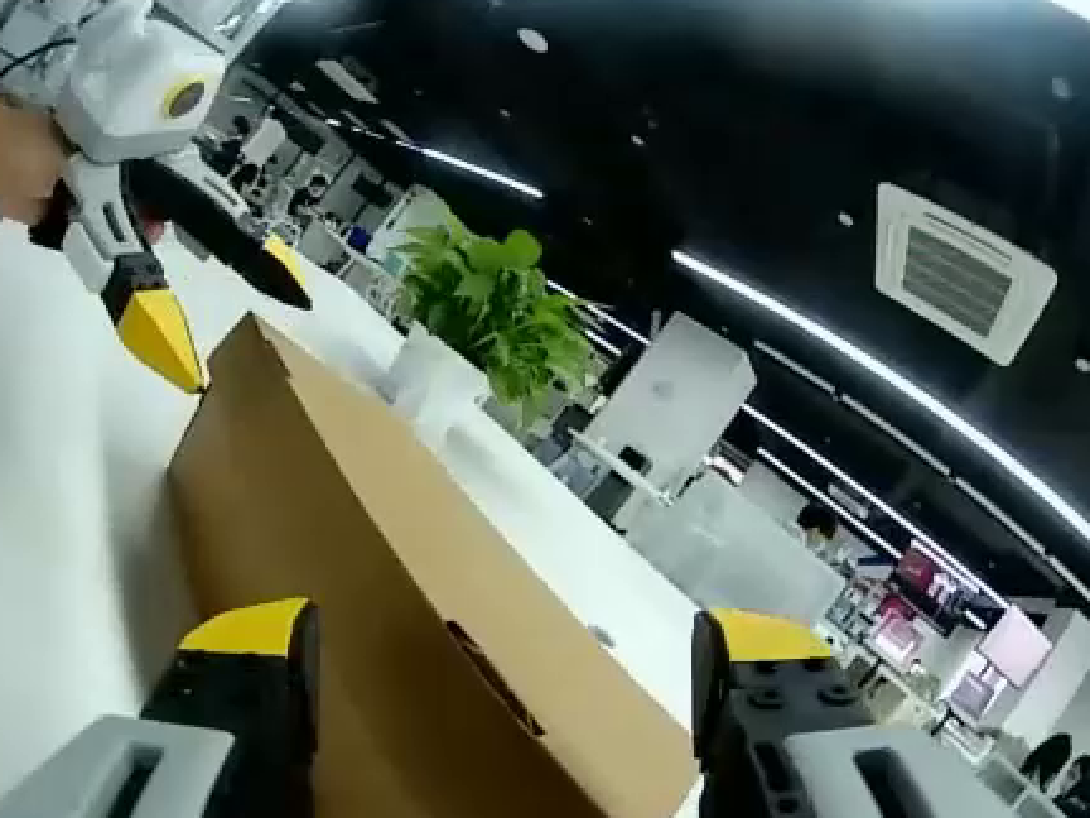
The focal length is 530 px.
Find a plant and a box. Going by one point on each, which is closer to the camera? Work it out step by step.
Plant: at (478, 289), depth ≈ 74.0 cm
Box: at (500, 771), depth ≈ 10.2 cm
Comparison: 10.2 < 74.0
Closer: box
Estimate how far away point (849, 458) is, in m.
4.518
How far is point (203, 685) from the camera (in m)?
0.069
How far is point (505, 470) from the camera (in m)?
0.928
